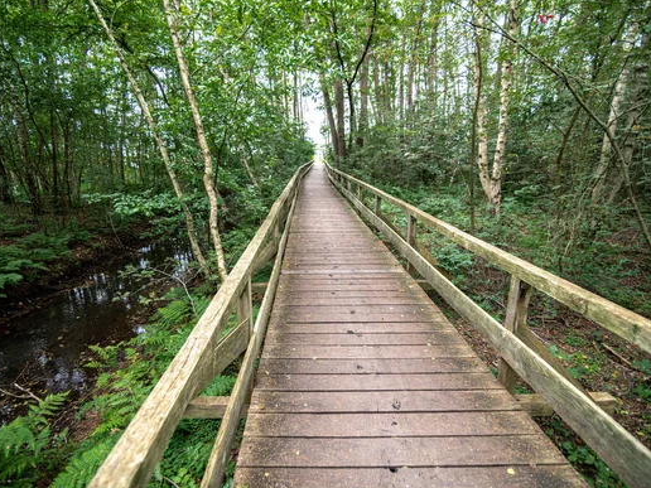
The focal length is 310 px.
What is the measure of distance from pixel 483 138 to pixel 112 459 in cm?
866

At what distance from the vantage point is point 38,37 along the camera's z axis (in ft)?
21.9

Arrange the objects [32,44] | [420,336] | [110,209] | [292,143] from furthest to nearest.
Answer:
[292,143], [110,209], [32,44], [420,336]

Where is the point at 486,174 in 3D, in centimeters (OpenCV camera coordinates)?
(403, -175, 819)

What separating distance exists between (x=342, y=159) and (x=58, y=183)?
1270cm

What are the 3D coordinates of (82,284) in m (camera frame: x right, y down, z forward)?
(-6.82, 1.13, 8.26)

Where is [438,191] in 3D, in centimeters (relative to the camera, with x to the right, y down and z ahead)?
(439, -208, 1263)

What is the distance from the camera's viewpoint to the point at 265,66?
6339 millimetres

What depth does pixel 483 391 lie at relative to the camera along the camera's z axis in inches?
96.0

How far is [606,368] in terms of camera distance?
3.86m

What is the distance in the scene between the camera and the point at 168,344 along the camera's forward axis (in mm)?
4173

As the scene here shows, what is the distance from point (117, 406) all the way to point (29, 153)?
10556 mm

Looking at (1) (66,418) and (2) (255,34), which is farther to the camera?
(2) (255,34)

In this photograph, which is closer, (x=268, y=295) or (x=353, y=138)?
(x=268, y=295)

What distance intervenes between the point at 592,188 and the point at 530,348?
12.8ft

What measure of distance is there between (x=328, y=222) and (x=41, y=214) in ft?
32.0

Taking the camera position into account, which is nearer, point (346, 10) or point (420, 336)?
point (420, 336)

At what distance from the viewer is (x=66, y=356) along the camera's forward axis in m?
5.41

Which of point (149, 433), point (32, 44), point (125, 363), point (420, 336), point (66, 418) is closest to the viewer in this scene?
point (149, 433)

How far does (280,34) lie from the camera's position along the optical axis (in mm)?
6051

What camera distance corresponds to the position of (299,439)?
6.38ft

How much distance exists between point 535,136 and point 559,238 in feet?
10.2

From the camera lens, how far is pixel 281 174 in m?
17.7
